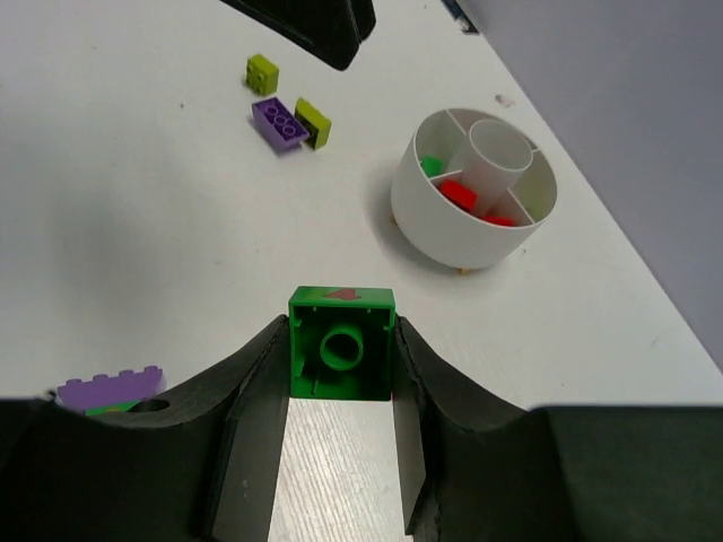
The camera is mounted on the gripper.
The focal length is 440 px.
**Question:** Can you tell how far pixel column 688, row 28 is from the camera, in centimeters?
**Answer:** Around 46 centimeters.

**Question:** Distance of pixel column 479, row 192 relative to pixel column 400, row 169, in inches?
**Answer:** About 3 inches, straight-line.

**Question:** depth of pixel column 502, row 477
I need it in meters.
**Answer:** 0.04 meters from the camera.

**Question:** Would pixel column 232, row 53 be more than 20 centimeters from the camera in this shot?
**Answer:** Yes

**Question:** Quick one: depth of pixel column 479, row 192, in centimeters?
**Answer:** Estimated at 40 centimeters.

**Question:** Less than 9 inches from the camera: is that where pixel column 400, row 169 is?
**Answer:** No

